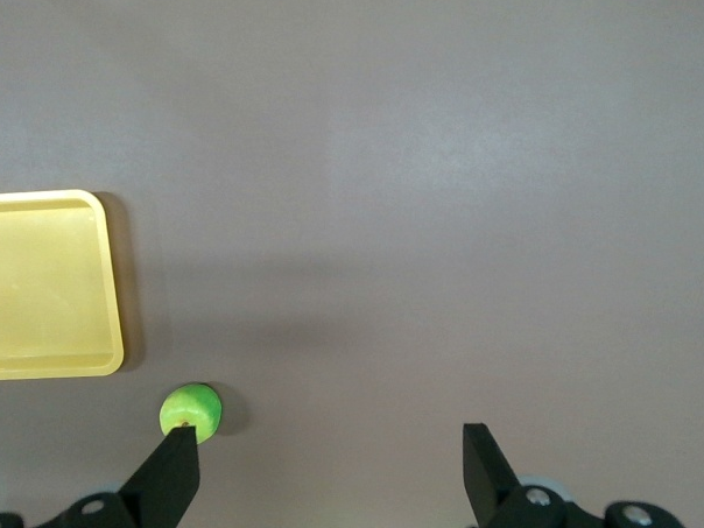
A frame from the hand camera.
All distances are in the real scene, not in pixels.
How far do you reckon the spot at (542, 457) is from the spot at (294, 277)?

approx. 450 millimeters

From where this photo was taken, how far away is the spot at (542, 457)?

approx. 653 millimeters

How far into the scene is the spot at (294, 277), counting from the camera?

approx. 638 millimeters

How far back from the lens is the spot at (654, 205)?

approx. 592 millimeters

